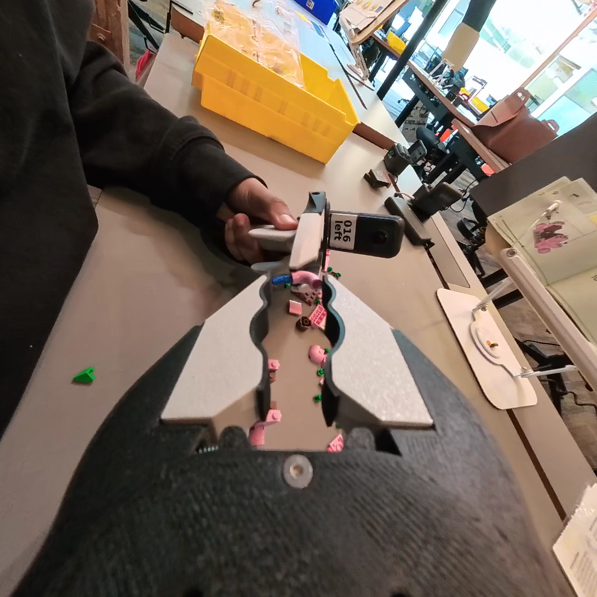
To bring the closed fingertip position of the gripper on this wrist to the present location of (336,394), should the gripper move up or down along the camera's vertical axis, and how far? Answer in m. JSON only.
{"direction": "down", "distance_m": 0.042}

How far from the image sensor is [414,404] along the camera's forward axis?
0.067m

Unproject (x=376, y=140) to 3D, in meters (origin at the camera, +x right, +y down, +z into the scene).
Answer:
(0.248, -0.506, 0.800)

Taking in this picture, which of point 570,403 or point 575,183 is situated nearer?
point 575,183

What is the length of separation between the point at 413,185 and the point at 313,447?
2.594 feet

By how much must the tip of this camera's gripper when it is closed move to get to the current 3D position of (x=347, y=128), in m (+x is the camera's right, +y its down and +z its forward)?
(0.095, -0.313, 0.331)

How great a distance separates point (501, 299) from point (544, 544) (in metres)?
1.904

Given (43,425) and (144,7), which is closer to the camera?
(43,425)

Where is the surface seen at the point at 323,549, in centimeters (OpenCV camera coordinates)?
(0.4, 4.1, 4.1)

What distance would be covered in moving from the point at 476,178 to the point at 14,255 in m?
2.373

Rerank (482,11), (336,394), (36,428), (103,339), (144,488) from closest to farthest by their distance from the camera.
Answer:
(144,488)
(336,394)
(36,428)
(103,339)
(482,11)

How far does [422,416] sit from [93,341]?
0.234 metres

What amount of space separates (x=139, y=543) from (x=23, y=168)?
9.47 inches

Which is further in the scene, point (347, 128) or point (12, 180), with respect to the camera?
point (347, 128)

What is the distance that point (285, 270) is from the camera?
20.5 centimetres

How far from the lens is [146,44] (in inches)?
69.50

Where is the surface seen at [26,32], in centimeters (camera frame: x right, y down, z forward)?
(-16.3, -15.9, 15.0)

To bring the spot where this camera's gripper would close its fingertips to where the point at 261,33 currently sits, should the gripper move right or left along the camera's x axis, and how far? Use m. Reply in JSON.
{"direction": "left", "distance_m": 0.070}

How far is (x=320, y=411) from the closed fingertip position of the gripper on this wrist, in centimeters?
16.6

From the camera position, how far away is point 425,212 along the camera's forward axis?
2.253 feet

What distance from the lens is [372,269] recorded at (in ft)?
1.408

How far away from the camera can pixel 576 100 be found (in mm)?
4267

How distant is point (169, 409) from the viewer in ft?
0.215

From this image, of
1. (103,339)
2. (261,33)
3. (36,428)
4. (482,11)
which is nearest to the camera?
(36,428)

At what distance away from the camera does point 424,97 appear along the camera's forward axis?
7.536ft

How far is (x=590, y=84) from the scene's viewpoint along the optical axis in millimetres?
4125

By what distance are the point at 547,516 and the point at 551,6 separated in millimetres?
7602
